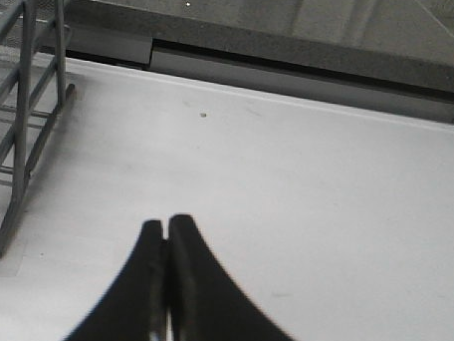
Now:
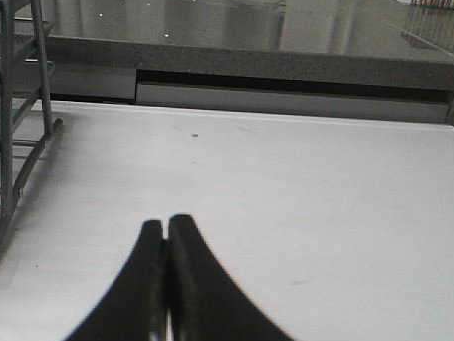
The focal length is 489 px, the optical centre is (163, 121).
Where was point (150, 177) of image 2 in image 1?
[155, 163]
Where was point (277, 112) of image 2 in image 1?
[288, 93]
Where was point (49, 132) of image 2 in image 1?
[62, 102]
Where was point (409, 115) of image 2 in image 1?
[418, 111]
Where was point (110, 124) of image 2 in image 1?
[121, 93]
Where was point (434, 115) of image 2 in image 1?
[443, 114]
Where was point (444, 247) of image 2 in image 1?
[421, 268]
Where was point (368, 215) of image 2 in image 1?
[357, 226]
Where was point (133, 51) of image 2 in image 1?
[152, 20]
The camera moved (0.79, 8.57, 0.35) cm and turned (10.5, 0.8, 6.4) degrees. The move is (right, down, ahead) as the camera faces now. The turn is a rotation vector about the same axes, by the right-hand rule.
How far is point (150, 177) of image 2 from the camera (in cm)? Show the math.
Match in image 1: (155, 163)
Lens distortion: small
With the camera's turn undone = (155, 163) rotated by (-10.5, -0.8, -6.4) degrees = (158, 257)
Shift in y = 257 - 177 = 80 px
Pixels from centre = 257 - 121 = 136 px
Depth = (focal length × move down - pixels from centre × move ahead) / shift = (489 × 8.57 - 136 × 0.35) / 80 = (4190.73 - 47.6) / 80 = 4143.13 / 80 = 51.8 cm
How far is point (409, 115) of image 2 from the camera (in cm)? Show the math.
Match in image 1: (418, 111)
Lens distortion: small
With the camera's turn undone = (418, 111) rotated by (-10.5, -0.8, -6.4) degrees = (414, 173)
Shift in y = 173 - 115 = 58 px
Pixels from centre = 173 - 121 = 52 px
Depth = (focal length × move down - pixels from centre × move ahead) / shift = (489 × 8.57 - 52 × 0.35) / 58 = (4190.73 - 18.2) / 58 = 4172.53 / 58 = 71.9 cm
